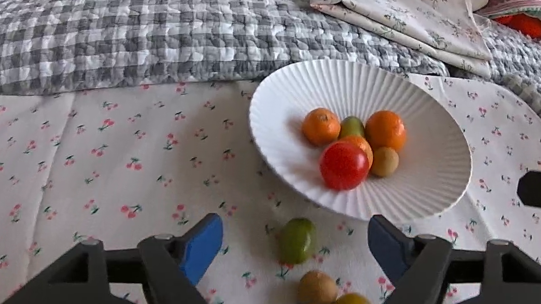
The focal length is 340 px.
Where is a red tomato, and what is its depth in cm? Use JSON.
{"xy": [344, 162], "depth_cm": 24.8}
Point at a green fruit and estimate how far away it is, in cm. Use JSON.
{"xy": [296, 240], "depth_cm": 22.9}
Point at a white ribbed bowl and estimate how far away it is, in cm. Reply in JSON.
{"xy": [431, 179], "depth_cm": 28.6}
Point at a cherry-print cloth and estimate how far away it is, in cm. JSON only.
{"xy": [38, 175], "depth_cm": 24.1}
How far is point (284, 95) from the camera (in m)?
0.33
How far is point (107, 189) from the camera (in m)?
0.25
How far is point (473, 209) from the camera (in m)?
0.30
